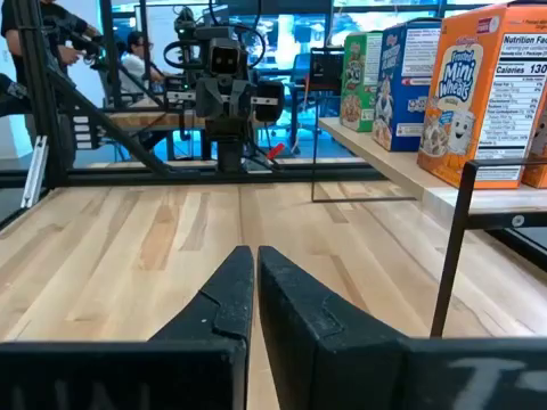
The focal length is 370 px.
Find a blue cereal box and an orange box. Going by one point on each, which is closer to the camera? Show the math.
Blue cereal box: pixel (408, 38), depth ≈ 34.0 cm
Orange box: pixel (497, 56), depth ≈ 23.2 cm
Compare the depths: 23.2 < 34.0
Closer to the camera: orange box
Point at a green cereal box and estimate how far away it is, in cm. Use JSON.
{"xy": [362, 43], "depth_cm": 45.7}
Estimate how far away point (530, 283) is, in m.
0.411
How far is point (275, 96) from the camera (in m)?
0.583
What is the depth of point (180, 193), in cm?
72.5
